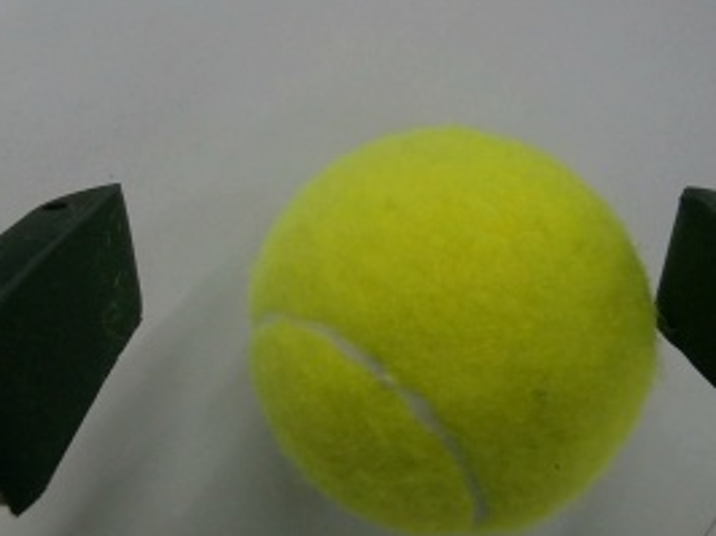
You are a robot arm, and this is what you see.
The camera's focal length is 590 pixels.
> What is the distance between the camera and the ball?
70 millimetres.
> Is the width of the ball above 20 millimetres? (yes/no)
Yes.
